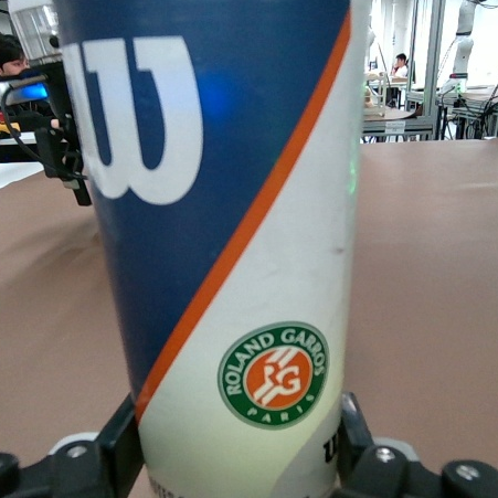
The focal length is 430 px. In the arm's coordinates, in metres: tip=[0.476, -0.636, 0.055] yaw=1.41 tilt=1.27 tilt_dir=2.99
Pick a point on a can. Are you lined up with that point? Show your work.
Can: at (218, 105)
Where the gripper would land if lowered straight down: below the picture
Gap right in the picture: about 0.008 m
Gap up in the picture: about -0.049 m (measured in the arm's xy plane; from this camera angle, the point appears above the landing spot)
Picture right, in the arm's axes = (cos(yaw), sin(yaw)) = (cos(1.41), sin(1.41)) = (0.160, 0.987)
Picture up, in the arm's axes = (-sin(yaw), cos(yaw)) = (-0.987, 0.160)
Move = gap right * picture right + gap up * picture up = 0.008 * (0.160, 0.987) + (-0.049) * (-0.987, 0.160) = (0.050, 0.000) m
Target = tip + move = (0.476, -0.636) + (0.050, 0.000) = (0.526, -0.636) m
Length of the move = sqrt(0.050^2 + 0.000^2) = 0.050 m
Lined up (within 0.02 m)? 0.050 >= 0.02, so no
